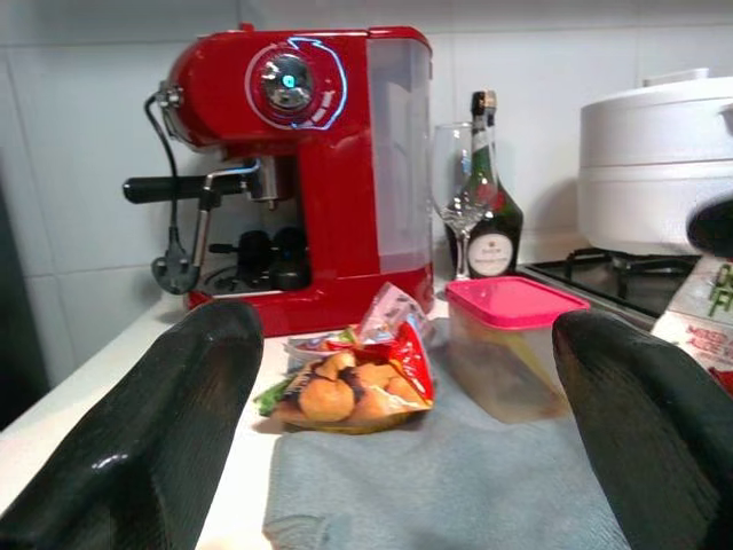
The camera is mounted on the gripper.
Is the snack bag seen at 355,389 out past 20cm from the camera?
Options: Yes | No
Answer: Yes
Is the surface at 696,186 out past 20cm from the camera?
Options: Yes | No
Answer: Yes
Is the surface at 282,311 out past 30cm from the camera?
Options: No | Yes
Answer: Yes
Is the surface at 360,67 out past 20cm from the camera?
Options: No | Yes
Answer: Yes
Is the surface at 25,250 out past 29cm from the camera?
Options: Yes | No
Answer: Yes
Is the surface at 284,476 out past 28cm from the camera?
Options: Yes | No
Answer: No
